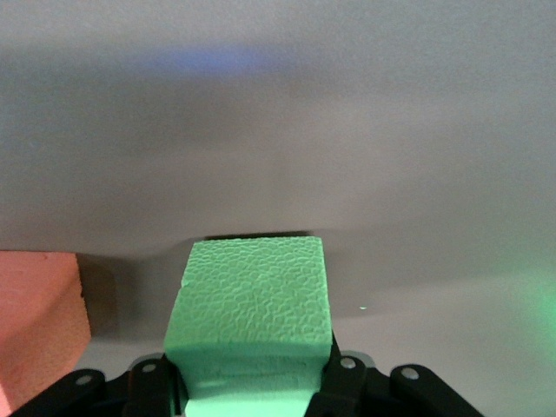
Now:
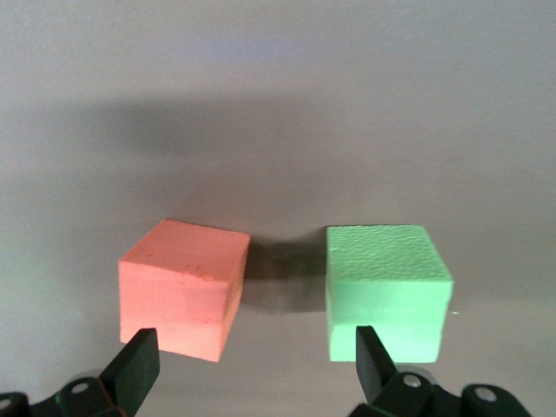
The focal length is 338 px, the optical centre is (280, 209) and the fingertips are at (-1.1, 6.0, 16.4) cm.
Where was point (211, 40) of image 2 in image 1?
out of view
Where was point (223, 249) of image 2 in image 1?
[19, 287]
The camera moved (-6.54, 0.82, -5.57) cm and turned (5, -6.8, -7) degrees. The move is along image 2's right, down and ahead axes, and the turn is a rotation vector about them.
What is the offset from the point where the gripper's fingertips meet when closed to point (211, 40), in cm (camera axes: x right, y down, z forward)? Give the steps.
In image 1: out of view, so can't triangulate
Depth ≈ 17.6 cm
Right of the camera = (x − centre x) × depth ÷ focal length = (211 − 280) × 17.6 ÷ 338 = -3.6 cm
Down from the camera = (y − centre y) × depth ÷ focal length = (40 − 209) × 17.6 ÷ 338 = -8.8 cm
From the fingertips = (right, down, depth) − fingertips = (-3.6, -8.8, 17.6) − (-1.1, 6.0, 16.4) = (-2.5, -14.8, 1.2) cm
Is that point where the fingertips would close? no
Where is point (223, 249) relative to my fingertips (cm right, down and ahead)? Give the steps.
In image 1: (19, 287)
Lens distortion: small
Without the rotation = (19, 287) rotated by (-5, 6.8, 7) degrees = (65, 283)
Shift in x = 65 − 223 = -158 px
Pixels from centre = 65 − 280 = -215 px
Depth = (focal length × move right − pixels from centre × move ahead) ÷ shift = (338 × (-6.54) − (-215) × (-5.57)) ÷ (-158) = (-2210.52 − 1197.55) ÷ (-158) = -3408.07 ÷ (-158) = 21.6 cm
Right of the camera = (x − centre x) × depth ÷ focal length = (223 − 280) × 21.6 ÷ 338 = -3.6 cm
Down from the camera = (y − centre y) × depth ÷ focal length = (249 − 209) × 21.6 ÷ 338 = 2.6 cm
From the fingertips = (right, down, depth) − fingertips = (-3.6, 2.6, 21.6) − (-1.1, 6.0, 16.4) = (-2.5, -3.4, 5.2) cm
Is that point where the fingertips would close? no
